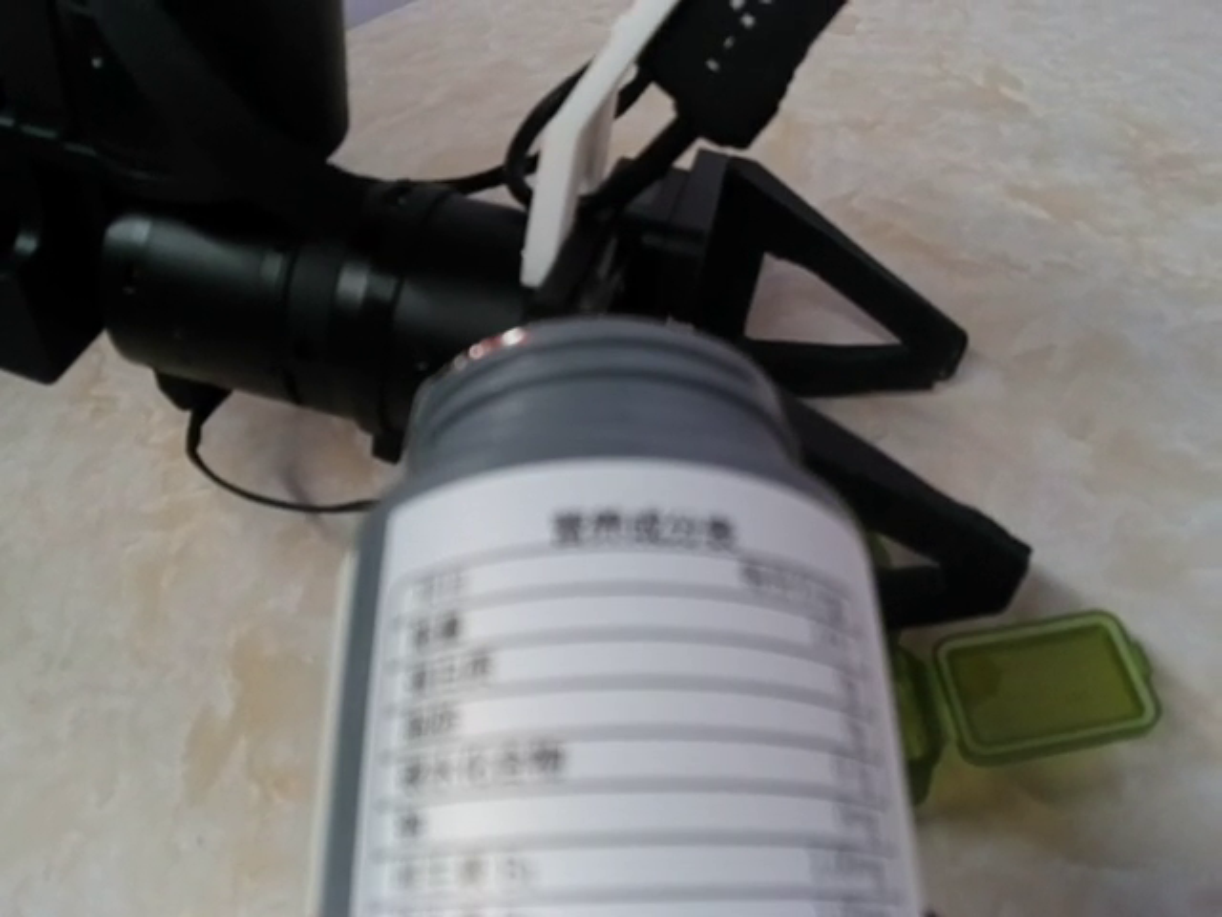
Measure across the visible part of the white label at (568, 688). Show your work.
Actual size ≈ 4.1 cm
Endpoints: (371, 688), (888, 688)
Apparent size = 888 - 371 = 517 px
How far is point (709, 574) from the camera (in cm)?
6.9
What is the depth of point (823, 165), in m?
0.366
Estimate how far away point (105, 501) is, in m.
0.314
